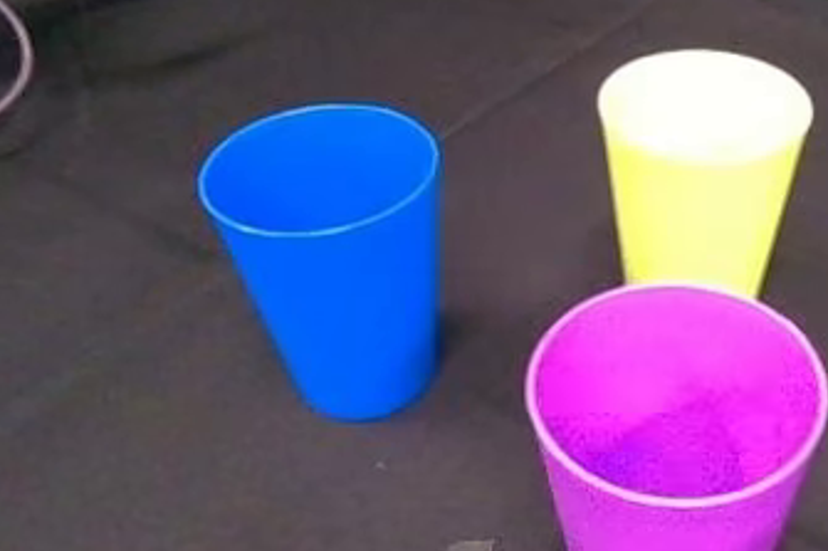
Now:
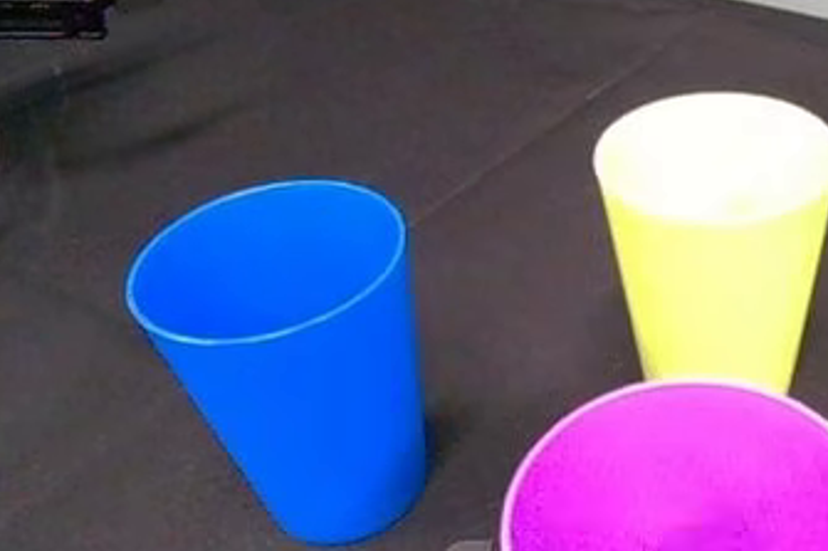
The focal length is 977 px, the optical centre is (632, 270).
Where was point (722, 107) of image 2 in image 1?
[711, 64]
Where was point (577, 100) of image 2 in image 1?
[570, 48]
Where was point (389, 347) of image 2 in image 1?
[420, 249]
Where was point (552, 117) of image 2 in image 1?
[547, 62]
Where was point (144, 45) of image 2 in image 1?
out of view
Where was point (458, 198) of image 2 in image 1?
[461, 131]
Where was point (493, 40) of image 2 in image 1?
out of view
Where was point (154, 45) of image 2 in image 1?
out of view
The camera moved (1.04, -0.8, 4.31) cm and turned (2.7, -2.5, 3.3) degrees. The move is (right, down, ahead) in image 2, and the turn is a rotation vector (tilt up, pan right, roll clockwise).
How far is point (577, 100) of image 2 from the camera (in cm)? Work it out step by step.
In image 1: (570, 48)
Lens distortion: small
Corrected for the turn = (570, 48) rotated by (-2.7, 2.5, -3.3) degrees = (602, 99)
Shift in x = 602 - 577 = 25 px
Pixels from centre = 602 - 632 = -30 px
Depth = (focal length · move right - pixels from centre · move ahead) / shift = (977 · 1.04 - (-30) · 4.31) / 25 = (1016.08 - (-129.3)) / 25 = 1145.38 / 25 = 45.8 cm
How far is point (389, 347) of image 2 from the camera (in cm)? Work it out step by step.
In image 1: (420, 249)
Lens distortion: small
Corrected for the turn = (420, 249) rotated by (-2.7, 2.5, -3.3) degrees = (465, 306)
Shift in x = 465 - 389 = 76 px
Pixels from centre = 465 - 632 = -167 px
Depth = (focal length · move right - pixels from centre · move ahead) / shift = (977 · 1.04 - (-167) · 4.31) / 76 = (1016.08 - (-719.77)) / 76 = 1735.85 / 76 = 22.8 cm
